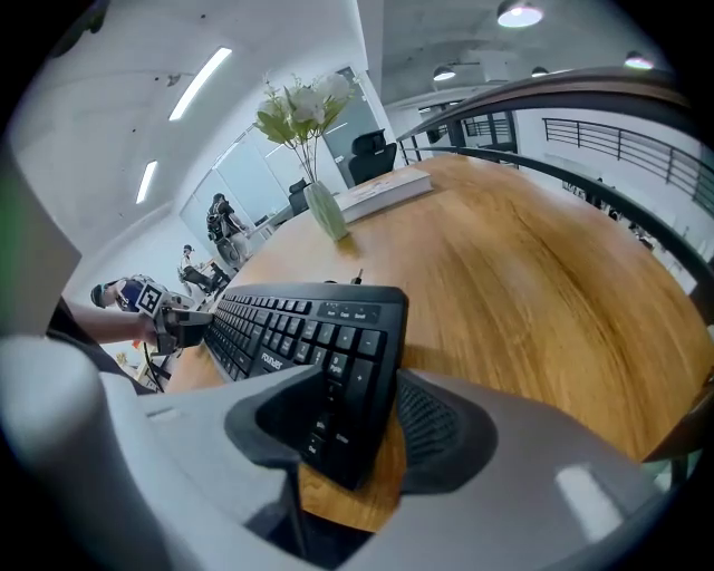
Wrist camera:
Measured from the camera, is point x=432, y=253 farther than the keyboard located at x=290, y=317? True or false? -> True
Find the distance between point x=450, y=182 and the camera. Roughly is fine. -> 341 mm
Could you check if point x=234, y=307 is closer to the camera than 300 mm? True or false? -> True
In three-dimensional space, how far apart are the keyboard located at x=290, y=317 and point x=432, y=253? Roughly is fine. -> 174 mm
